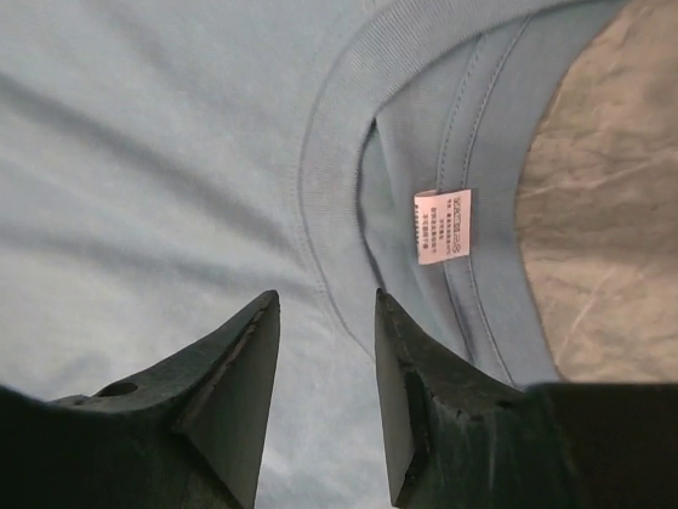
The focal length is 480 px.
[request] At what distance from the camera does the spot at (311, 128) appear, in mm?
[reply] Roughly 173 millimetres.
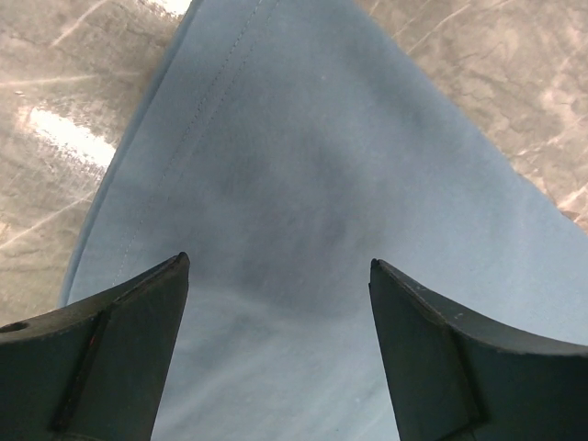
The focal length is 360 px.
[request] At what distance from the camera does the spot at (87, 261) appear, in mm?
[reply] Roughly 160 millimetres.
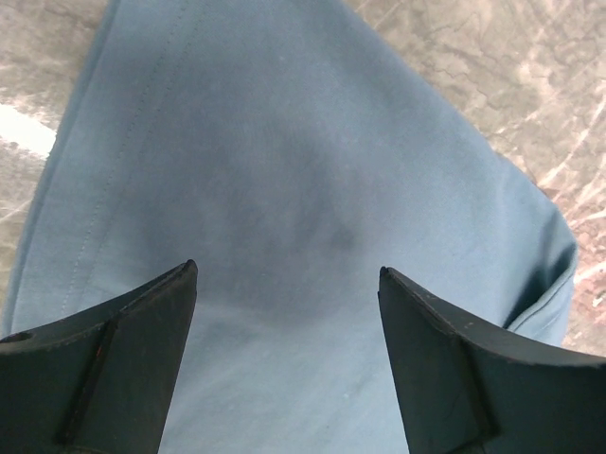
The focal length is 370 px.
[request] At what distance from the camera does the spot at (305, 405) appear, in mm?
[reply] Roughly 238 millimetres.
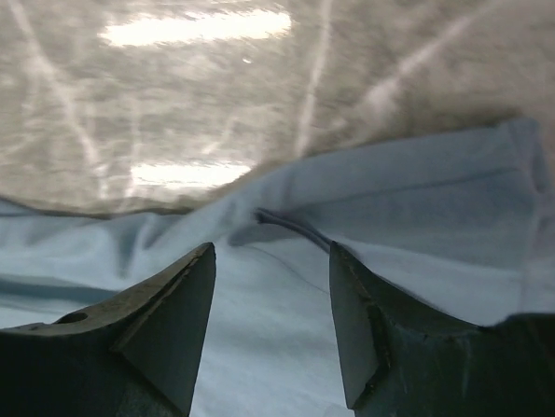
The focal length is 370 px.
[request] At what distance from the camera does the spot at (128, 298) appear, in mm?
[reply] Roughly 91 millimetres.
